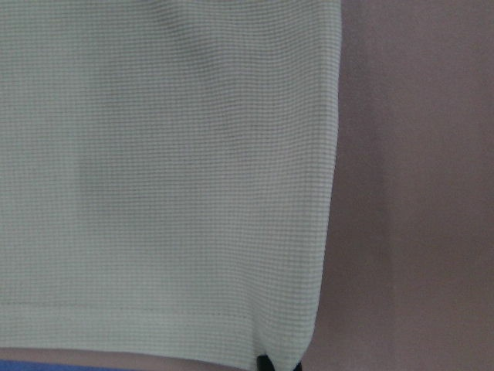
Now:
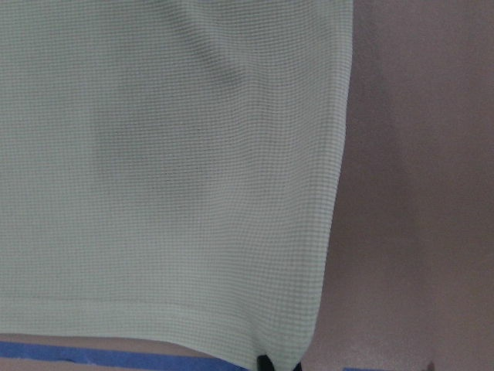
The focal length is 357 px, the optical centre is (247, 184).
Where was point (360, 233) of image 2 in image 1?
[343, 231]
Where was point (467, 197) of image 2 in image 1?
[459, 193]
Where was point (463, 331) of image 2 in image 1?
[453, 341]
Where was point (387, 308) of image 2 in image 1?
[370, 315]
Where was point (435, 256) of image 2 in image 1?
[424, 257]
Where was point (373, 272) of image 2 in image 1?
[357, 275]
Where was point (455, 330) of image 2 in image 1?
[444, 340]
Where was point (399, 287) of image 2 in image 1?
[384, 291]
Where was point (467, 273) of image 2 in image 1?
[458, 277]
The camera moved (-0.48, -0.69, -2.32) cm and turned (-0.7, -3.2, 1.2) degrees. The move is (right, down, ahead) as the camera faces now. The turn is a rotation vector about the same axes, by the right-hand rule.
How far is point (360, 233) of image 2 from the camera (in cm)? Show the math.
Match in image 1: (343, 231)
Lens distortion: small
Corrected for the turn = (343, 231) rotated by (0.7, 3.2, -1.2) degrees = (366, 225)
Parallax in y = 225 - 233 = -8 px, too small to triangulate
Depth by eye: about 19.7 cm
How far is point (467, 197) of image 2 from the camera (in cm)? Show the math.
Match in image 1: (459, 193)
Lens distortion: small
Corrected for the turn = (459, 193) rotated by (0.7, 3.2, -1.2) degrees = (487, 184)
Parallax in x = 487 - 467 = 20 px
Pixels from centre = 487 - 247 = 240 px
Depth = (focal length * move right - pixels from centre * move ahead) / parallax = (357 * (-0.48) - 240 * (-2.32)) / 20 = (-171.36 - (-556.8)) / 20 = 385.44 / 20 = 19.3 cm
